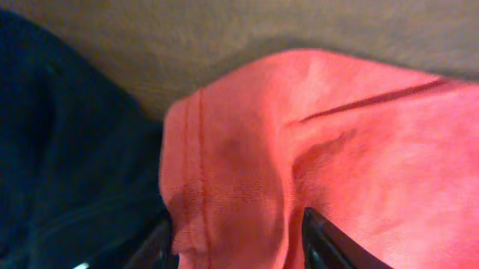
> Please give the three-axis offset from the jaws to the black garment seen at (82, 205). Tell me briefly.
Estimate: 6.1 cm left, 0.6 cm up and 0.2 cm forward.
